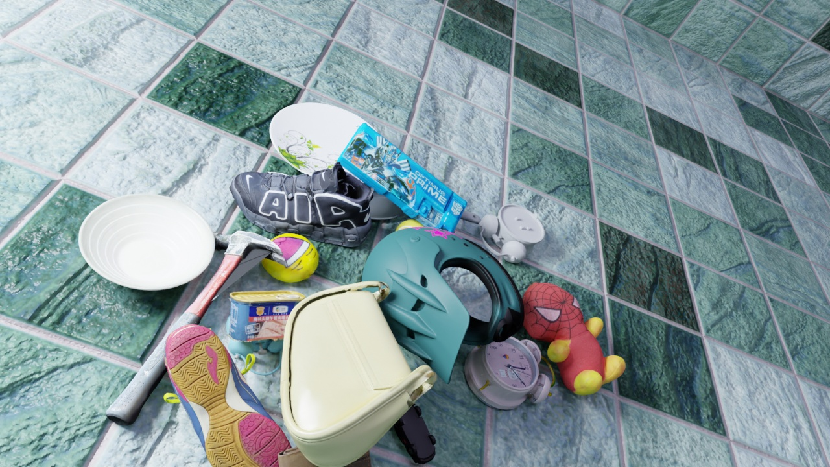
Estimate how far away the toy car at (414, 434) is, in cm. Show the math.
Endpoints: (405, 412), (430, 461)
Physical size ≈ 7.8 cm
Apparent size = √((430 − 405)² + (461 − 412)²) = 55 px
Focal length ≈ 600 px
Depth = focal length × physical size / apparent size = 600 × 7.8 / 55 = 85.1 cm
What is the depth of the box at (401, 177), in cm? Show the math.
Endpoints: (349, 141), (456, 224)
Physical size ≈ 24.9 cm
Apparent size = √((456 − 349)² + (224 − 141)²) = 135 px
Depth = focal length × physical size / apparent size = 600 × 24.9 / 135 = 110.7 cm
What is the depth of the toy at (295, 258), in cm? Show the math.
Endpoints: (262, 261), (319, 260)
Physical size ≈ 9.3 cm
Apparent size = √((319 − 262)² + (261 − 260)²) = 57 px
Depth = focal length × physical size / apparent size = 600 × 9.3 / 57 = 97.9 cm
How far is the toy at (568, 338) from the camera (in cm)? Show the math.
Endpoints: (534, 282), (606, 383)
Physical size ≈ 22.0 cm
Apparent size = √((606 − 534)² + (383 − 282)²) = 124 px
Depth = focal length × physical size / apparent size = 600 × 22.0 / 124 = 106.5 cm
